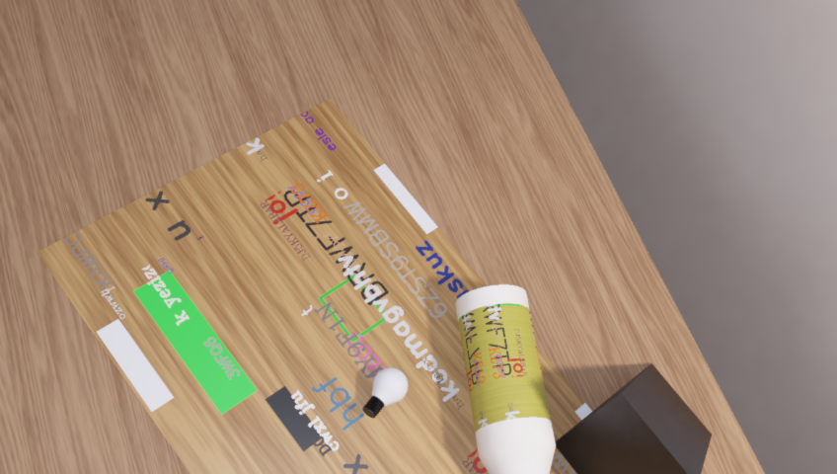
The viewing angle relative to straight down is 30 degrees.
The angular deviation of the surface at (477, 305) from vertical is 46 degrees.
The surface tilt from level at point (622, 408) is 90 degrees.
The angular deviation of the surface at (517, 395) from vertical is 84 degrees.
